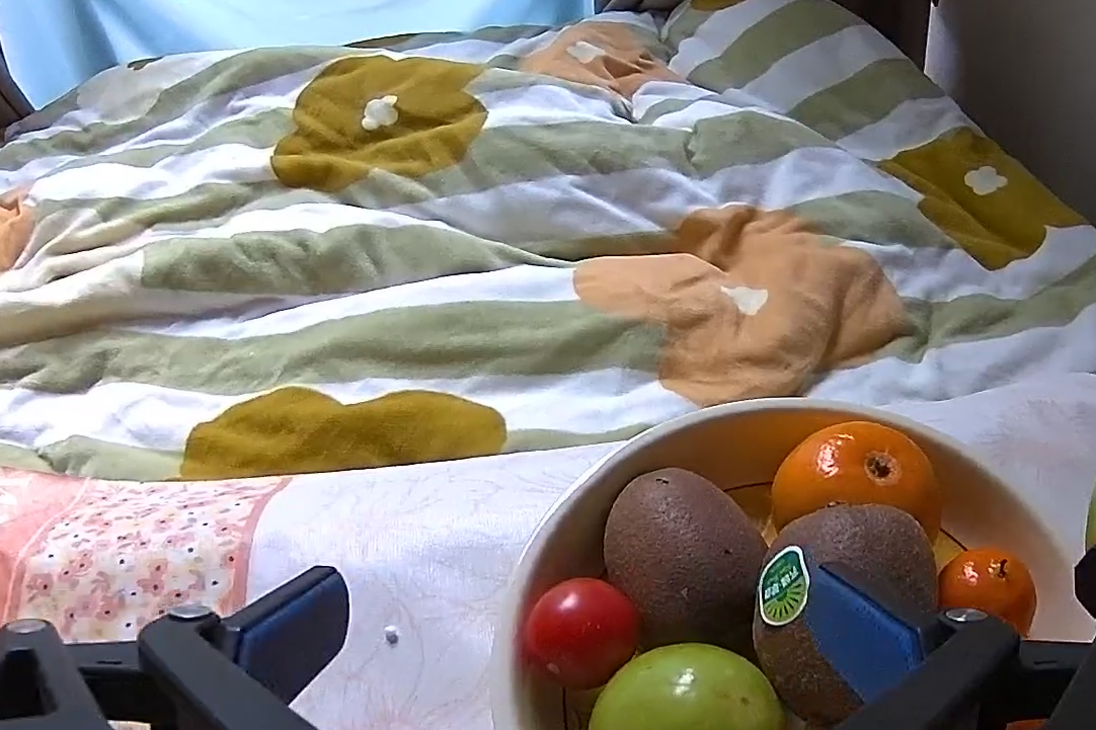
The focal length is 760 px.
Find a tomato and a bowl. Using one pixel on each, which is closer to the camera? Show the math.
Tomato: at (579, 634), depth ≈ 20.3 cm
Bowl: at (731, 447), depth ≈ 26.5 cm
Compare the depths: 20.3 < 26.5
Closer: tomato
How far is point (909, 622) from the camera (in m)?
0.102
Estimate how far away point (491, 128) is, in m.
0.746
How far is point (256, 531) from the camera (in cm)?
27.4
